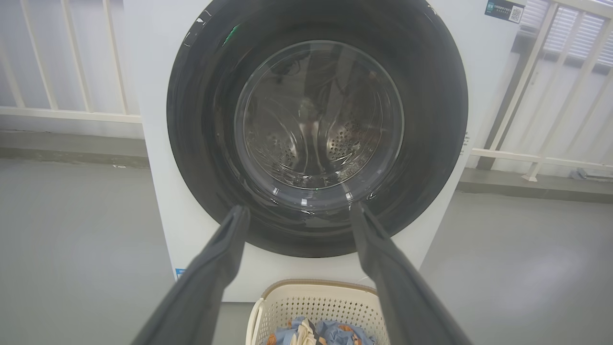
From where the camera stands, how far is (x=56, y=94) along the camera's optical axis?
105.8cm

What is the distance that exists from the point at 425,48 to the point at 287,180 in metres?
0.314

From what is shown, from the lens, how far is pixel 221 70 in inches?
13.13

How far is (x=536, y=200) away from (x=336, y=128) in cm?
147.5

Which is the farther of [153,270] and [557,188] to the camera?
[557,188]

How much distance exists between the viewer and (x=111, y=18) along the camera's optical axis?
0.945m

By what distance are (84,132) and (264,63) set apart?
1417 mm

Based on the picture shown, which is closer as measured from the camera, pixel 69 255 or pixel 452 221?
pixel 69 255

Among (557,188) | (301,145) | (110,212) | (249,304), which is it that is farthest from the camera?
(557,188)

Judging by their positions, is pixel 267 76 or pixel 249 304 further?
pixel 249 304

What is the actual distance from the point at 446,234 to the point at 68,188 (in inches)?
61.09

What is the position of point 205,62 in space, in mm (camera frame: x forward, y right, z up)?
(320, -133, 142)

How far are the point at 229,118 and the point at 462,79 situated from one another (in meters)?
0.356

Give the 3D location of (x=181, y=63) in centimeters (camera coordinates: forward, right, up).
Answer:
(31.5, -16.4, 13.9)

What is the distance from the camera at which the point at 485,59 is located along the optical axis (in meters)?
0.365

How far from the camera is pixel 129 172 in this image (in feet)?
3.636

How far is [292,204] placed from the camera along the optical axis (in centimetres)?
47.2

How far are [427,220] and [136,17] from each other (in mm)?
603

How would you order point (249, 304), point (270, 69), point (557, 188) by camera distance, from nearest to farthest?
point (270, 69) → point (249, 304) → point (557, 188)

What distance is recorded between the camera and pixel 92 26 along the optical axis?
0.949 metres

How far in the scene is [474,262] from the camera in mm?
808

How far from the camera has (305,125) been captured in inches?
17.00

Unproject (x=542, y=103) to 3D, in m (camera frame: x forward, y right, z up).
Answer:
(1.171, 1.229, 0.334)
